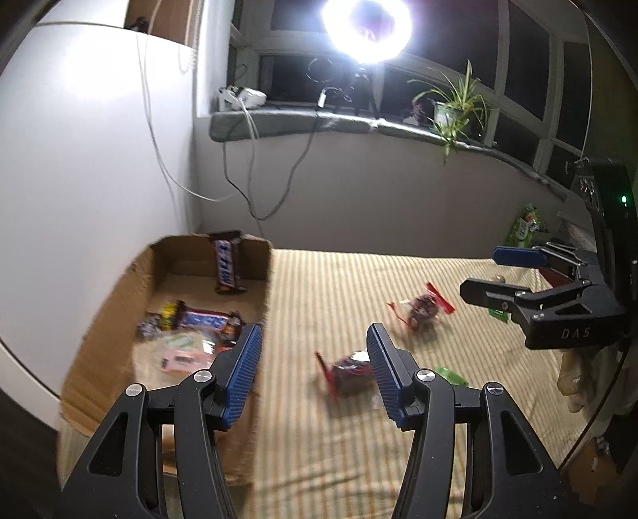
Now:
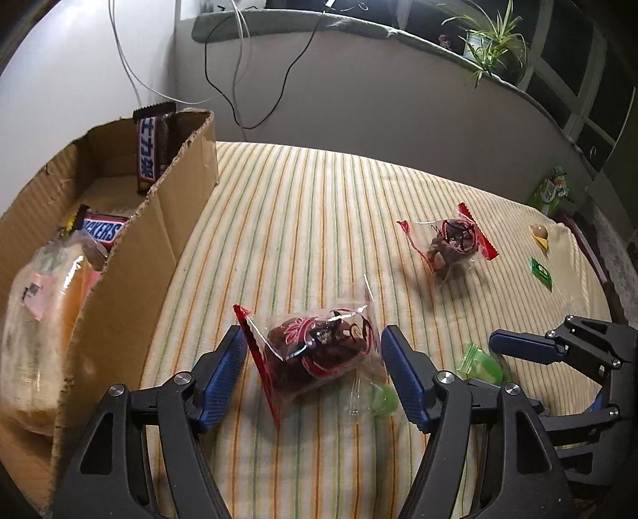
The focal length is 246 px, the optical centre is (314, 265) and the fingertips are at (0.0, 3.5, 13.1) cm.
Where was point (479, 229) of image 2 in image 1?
[440, 297]
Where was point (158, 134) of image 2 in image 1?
[233, 254]
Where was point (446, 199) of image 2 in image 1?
[421, 276]
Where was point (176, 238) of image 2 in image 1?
[267, 326]
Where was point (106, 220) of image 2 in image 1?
[210, 314]
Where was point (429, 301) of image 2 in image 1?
[410, 345]
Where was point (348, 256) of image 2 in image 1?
[362, 328]
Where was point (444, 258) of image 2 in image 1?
[417, 320]
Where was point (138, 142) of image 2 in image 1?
[216, 258]
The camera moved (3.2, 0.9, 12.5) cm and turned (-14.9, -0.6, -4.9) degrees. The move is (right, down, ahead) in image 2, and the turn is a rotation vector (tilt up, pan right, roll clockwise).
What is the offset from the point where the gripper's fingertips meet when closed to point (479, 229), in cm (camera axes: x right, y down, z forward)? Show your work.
Match in image 1: (440, 297)
Lens distortion: too large to triangulate
Depth ≈ 16.0 cm
Right of the camera ≈ 12.9 cm
Down from the camera ≈ -2.8 cm
Offset = (right, down, depth) − fingertips = (12.9, -2.8, 16.0) − (0.0, 3.5, 13.1) = (12.9, -6.3, 2.9) cm
Between the fingers? no
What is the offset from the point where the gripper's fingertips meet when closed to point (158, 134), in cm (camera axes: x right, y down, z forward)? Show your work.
Match in image 1: (233, 254)
Lens distortion: too large to triangulate
Depth ≈ 14.2 cm
Right of the camera ≈ -12.0 cm
Down from the camera ≈ -10.2 cm
Offset = (right, down, depth) − fingertips = (-12.0, -10.2, 14.2) − (0.0, 3.5, 13.1) = (-12.0, -13.7, 1.1) cm
Between the fingers? no
